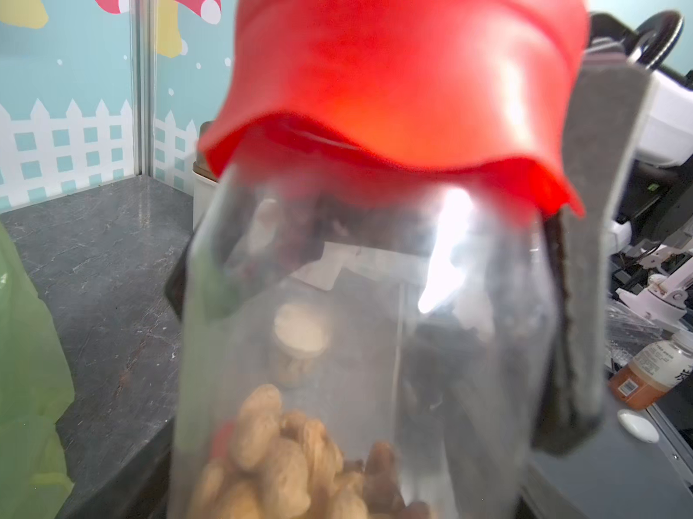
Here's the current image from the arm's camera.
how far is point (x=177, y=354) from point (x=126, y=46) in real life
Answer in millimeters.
642 mm
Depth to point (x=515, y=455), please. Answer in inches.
2.5 in
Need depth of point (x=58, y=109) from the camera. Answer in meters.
0.499 m
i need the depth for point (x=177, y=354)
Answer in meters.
0.371 m
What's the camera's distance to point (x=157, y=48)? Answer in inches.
24.1 in
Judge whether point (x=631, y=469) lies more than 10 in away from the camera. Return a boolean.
true
